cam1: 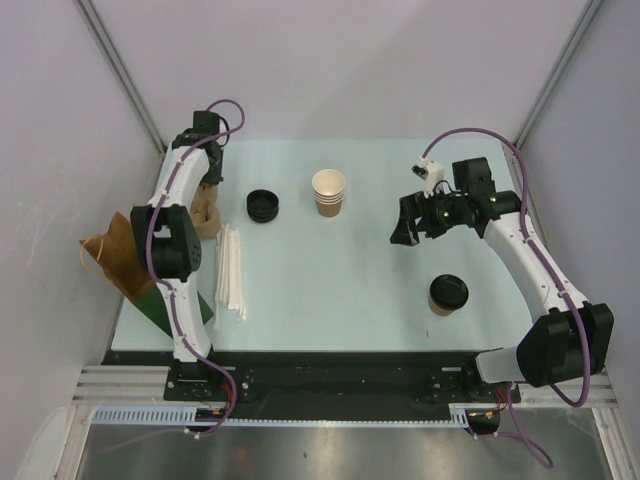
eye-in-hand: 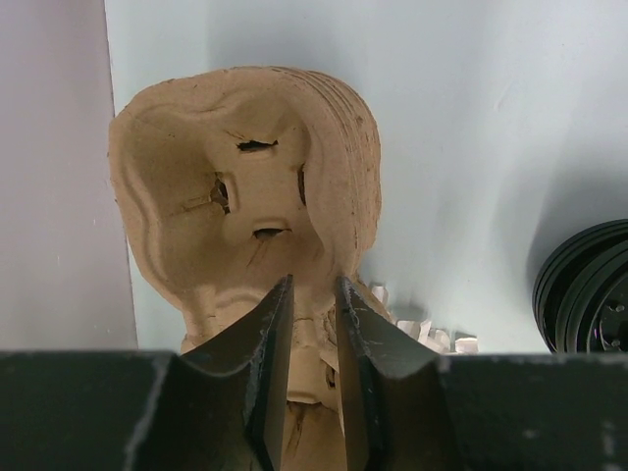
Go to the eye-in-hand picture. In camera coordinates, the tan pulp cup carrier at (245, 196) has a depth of 196 millimetres.
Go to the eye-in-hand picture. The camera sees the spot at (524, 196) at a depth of 218 millimetres.
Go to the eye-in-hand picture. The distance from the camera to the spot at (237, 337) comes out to 87 millimetres.
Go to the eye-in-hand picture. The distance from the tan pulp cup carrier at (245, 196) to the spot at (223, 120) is 51 millimetres.
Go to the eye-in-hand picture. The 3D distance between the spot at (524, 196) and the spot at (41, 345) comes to 378 millimetres.
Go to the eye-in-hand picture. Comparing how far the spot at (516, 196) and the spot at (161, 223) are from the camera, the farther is the spot at (516, 196).
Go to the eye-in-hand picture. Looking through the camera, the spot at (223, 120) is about 153 millimetres away.
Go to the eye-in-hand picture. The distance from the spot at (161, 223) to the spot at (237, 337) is 106 millimetres.
